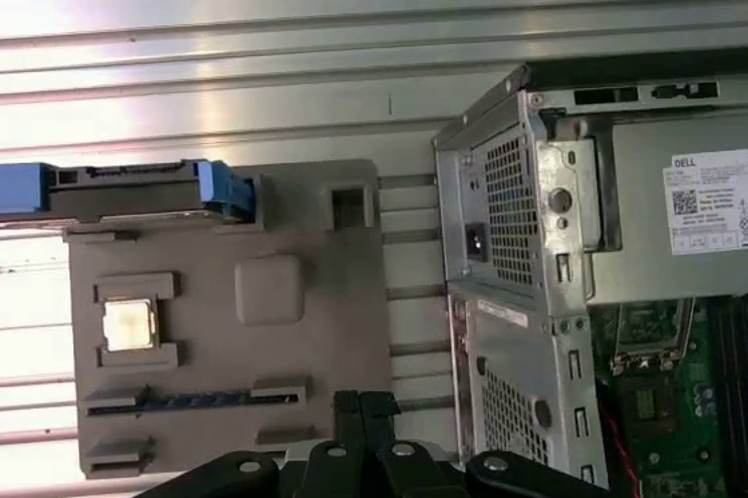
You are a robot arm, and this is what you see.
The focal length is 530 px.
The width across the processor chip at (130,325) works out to 0.035 metres.
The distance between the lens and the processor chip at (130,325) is 0.352 metres.
